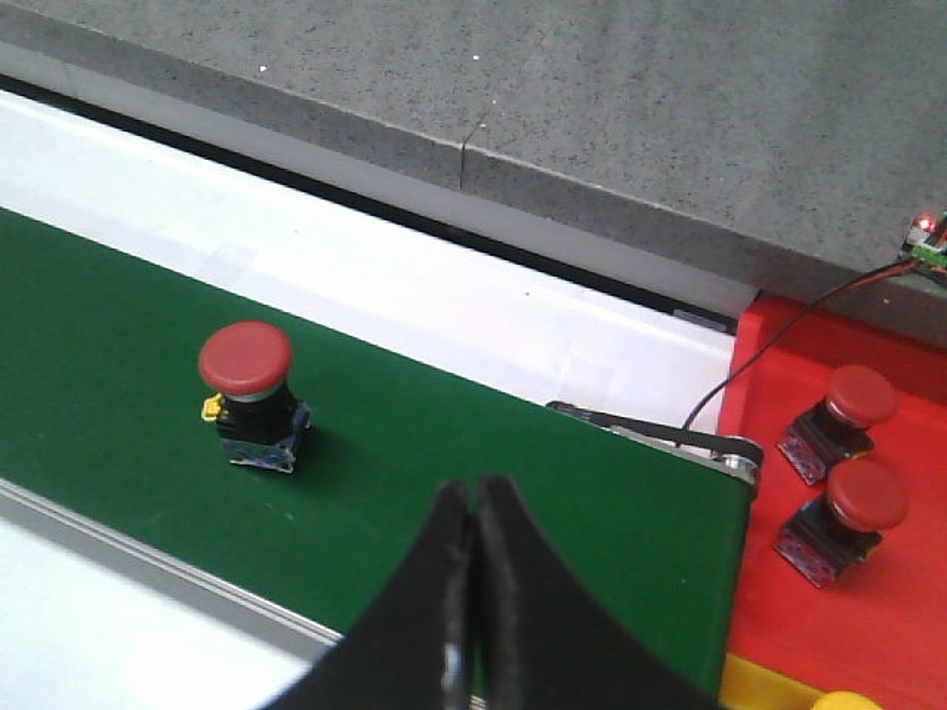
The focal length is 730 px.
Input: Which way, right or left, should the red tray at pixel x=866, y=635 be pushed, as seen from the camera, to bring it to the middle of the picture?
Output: left
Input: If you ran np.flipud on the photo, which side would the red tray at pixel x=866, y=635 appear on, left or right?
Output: right
